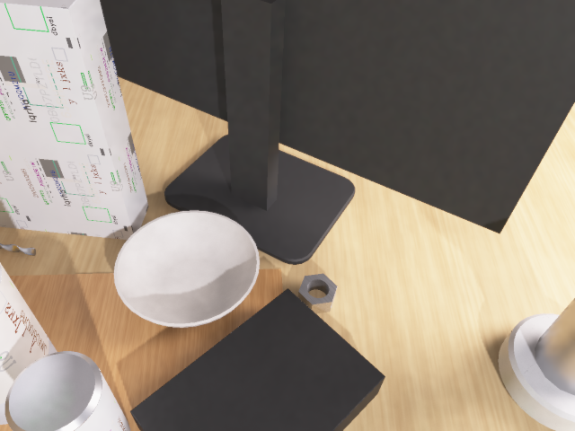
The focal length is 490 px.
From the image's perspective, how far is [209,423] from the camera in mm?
417

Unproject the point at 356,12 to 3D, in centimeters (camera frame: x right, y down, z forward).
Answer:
(6.0, -17.7, 42.6)

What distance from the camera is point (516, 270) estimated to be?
0.60 m

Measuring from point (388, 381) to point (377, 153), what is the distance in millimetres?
234

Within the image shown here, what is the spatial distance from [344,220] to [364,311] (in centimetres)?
13.7

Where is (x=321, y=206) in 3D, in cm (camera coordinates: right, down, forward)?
(4.4, -1.1, 64.2)

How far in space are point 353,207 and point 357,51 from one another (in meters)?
0.25

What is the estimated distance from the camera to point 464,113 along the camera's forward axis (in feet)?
1.43

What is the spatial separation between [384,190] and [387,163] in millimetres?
171

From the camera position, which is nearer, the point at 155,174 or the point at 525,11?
the point at 525,11

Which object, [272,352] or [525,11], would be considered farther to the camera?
[272,352]

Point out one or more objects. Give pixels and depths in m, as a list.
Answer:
- bowl (186,268): 0.571 m
- monitor (354,102): 0.488 m
- box (268,379): 0.446 m
- nut (318,285): 0.559 m

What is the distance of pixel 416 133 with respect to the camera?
1.553ft

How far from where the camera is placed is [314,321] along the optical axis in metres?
0.49

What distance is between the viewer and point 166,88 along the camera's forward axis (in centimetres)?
62.2

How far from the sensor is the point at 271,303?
50.0 centimetres

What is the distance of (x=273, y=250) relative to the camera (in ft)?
1.93
